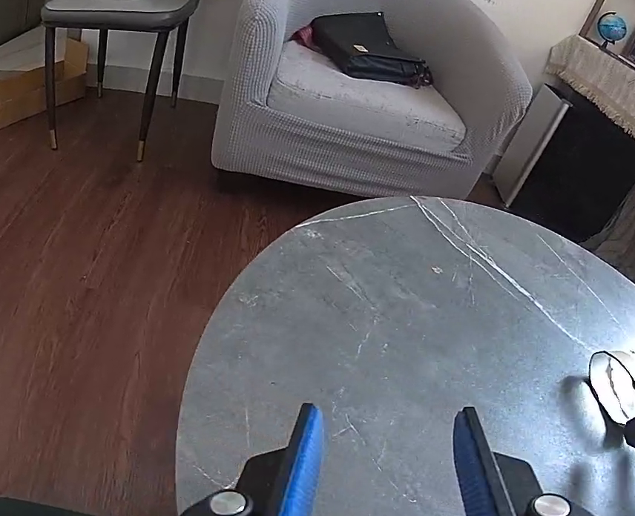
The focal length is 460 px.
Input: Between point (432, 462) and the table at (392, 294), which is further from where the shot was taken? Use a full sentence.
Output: Comparing how far the table at (392, 294) and point (432, 462) are from the camera, the farther is the table at (392, 294).
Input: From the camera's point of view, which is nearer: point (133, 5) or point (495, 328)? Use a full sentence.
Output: Between point (133, 5) and point (495, 328), the lens is nearest to point (495, 328).
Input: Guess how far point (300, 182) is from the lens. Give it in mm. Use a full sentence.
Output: Judging by eye, point (300, 182) is 1127 mm from the camera.
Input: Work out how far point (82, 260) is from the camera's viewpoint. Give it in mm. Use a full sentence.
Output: Judging by eye, point (82, 260) is 921 mm from the camera.
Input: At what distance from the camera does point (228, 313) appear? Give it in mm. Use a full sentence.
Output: From the viewpoint of this photo, point (228, 313) is 240 mm away.
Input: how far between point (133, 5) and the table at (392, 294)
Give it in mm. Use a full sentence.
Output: The distance from point (133, 5) to the table at (392, 294) is 1147 mm.
